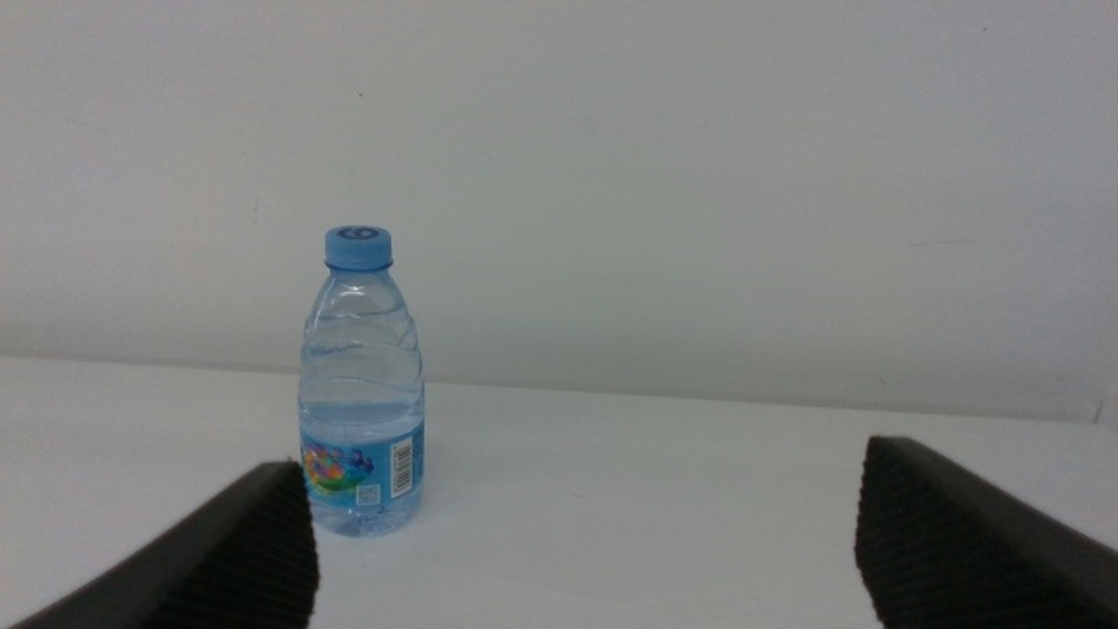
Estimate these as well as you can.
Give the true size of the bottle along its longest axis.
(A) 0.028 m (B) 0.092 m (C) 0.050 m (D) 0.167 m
D
